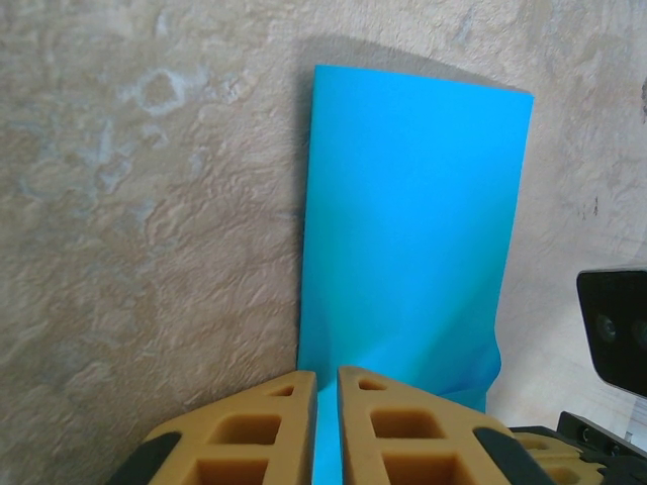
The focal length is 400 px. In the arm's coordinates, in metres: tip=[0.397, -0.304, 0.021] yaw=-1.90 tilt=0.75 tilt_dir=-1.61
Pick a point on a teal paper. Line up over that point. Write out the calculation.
Teal paper: pixel (417, 157)
Where the gripper would land: (321, 383)
Offset right in the image ≈ 0.027 m
Offset up in the image ≈ 0.051 m
Image right, in the arm's axes = (cos(yaw), sin(yaw)) = (cos(-1.90), sin(-1.90)) = (-0.323, -0.946)
Image up, in the arm's axes = (-sin(yaw), cos(yaw)) = (0.946, -0.323)
Move = offset right × image right + offset up × image up = 0.027 × (-0.323, -0.946) + 0.051 × (0.946, -0.323) = (0.040, -0.042) m
Goal = tip + move = (0.397, -0.304) + (0.040, -0.042) = (0.437, -0.346) m
Length of the move = √(0.040² + (-0.042)²) = 0.058 m
Already lined up (within 0.02 m)? 0.058 ≥ 0.02, so no
